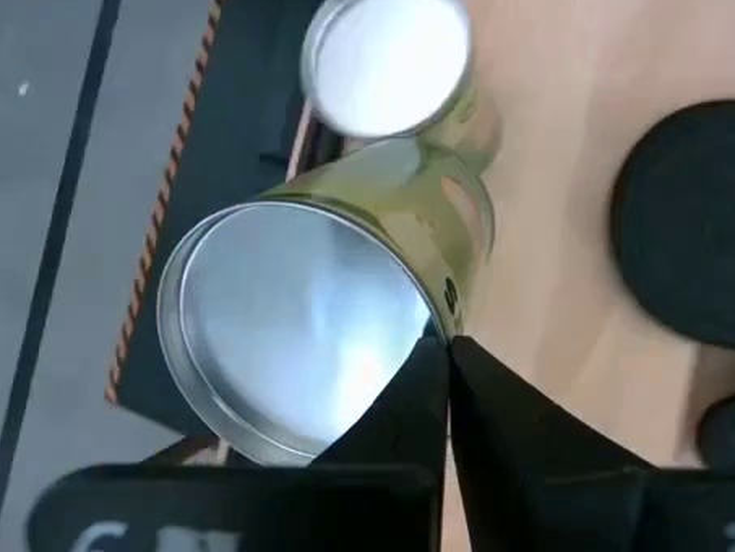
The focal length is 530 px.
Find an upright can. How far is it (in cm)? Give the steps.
Pixel: (390, 56)
Edge pixels: (306, 31), (475, 79)
Apparent size = √((475 − 306)² + (79 − 31)²) = 176 px
Physical size ≈ 6.9 cm
Distance = focal length × physical size ÷ apparent size = 530 × 6.9 ÷ 176 = 20.8 cm
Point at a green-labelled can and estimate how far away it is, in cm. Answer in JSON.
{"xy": [359, 276], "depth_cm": 12.5}
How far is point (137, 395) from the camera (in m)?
1.250
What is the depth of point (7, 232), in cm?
145.2
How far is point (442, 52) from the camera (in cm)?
19.1
